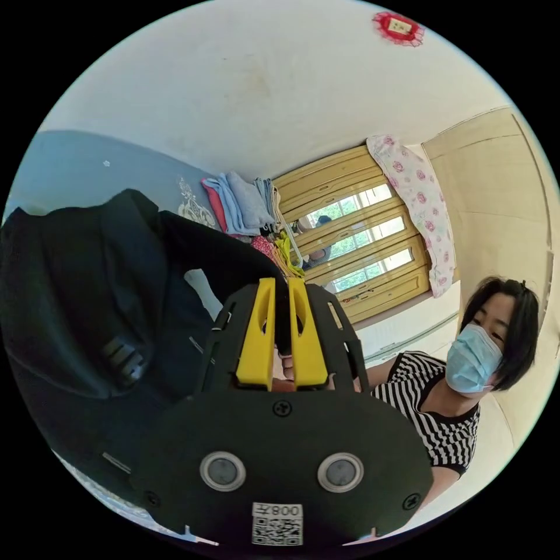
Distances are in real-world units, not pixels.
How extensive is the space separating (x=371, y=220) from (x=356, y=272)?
2.334 feet

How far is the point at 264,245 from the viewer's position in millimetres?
1231

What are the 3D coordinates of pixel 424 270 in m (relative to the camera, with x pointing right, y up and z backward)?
(2.029, 0.231, -1.843)

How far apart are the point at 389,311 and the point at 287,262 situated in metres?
1.740

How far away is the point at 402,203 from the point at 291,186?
1.454m

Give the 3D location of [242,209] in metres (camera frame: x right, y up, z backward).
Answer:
(-0.248, 0.462, -0.912)

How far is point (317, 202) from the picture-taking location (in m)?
1.831

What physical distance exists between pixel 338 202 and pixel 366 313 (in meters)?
1.587

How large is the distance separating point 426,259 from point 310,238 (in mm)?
1723

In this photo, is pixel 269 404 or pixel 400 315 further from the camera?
pixel 400 315

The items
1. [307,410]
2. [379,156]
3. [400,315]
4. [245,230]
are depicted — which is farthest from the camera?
[400,315]

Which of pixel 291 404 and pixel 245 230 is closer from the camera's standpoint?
pixel 291 404

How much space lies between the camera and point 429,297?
1877mm

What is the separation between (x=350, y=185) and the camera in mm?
1682

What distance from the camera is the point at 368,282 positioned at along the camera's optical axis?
2069 millimetres

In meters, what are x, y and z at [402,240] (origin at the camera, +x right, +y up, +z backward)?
(1.591, 0.610, -1.804)

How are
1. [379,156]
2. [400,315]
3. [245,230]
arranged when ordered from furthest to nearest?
1. [400,315]
2. [379,156]
3. [245,230]

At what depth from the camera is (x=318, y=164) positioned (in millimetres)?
1648

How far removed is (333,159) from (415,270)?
1846 mm

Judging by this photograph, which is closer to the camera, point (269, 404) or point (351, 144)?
point (269, 404)

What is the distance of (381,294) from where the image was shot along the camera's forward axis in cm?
208.0

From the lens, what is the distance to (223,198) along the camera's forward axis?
0.884 metres

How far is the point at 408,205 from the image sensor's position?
158.0 cm
